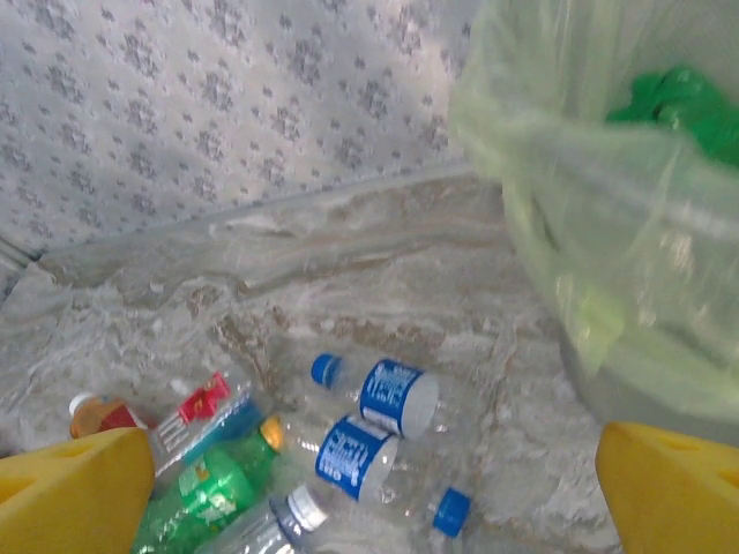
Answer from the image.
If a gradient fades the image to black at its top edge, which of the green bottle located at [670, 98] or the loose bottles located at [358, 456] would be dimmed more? the green bottle
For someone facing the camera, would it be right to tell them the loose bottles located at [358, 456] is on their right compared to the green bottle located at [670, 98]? yes
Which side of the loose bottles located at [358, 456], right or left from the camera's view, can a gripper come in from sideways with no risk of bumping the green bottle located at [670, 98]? left
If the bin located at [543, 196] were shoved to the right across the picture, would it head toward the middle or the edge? the edge
